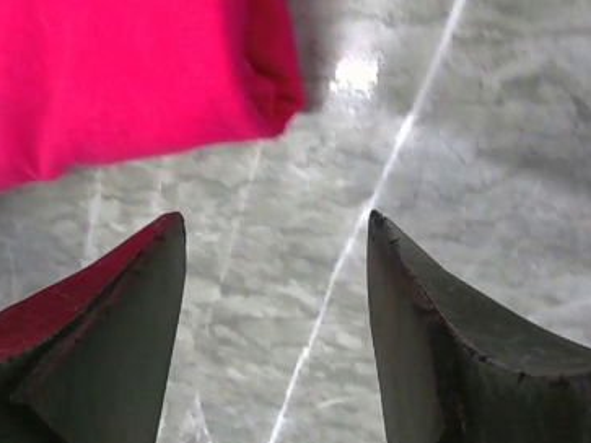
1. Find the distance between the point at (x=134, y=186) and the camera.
9.7 in
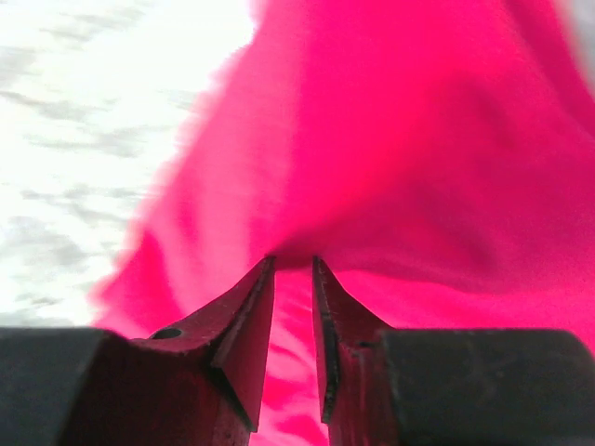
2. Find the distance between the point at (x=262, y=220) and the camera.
5.8 in
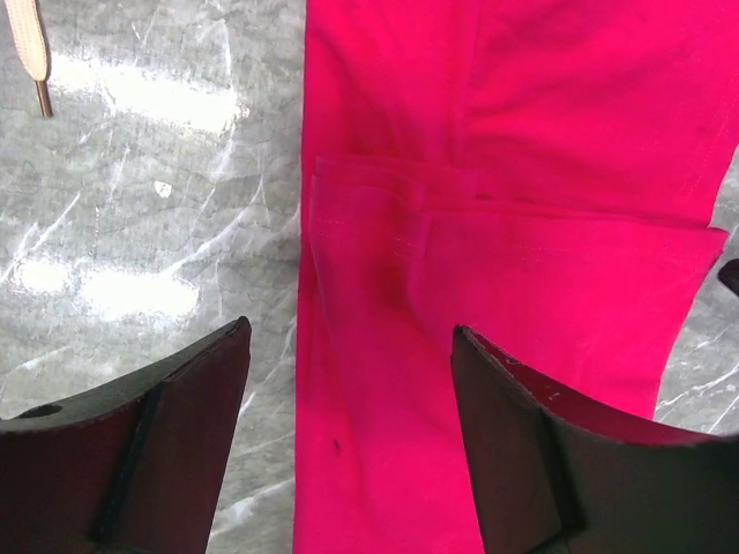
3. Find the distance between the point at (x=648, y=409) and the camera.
10.9 in
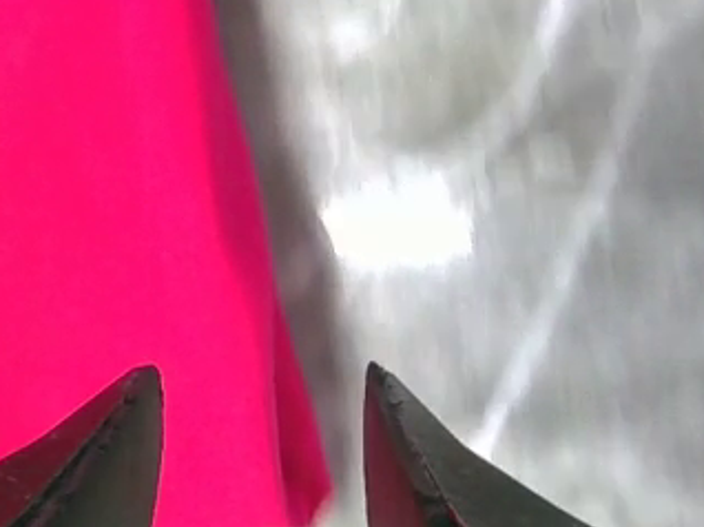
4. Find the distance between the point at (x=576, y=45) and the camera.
7.0 in
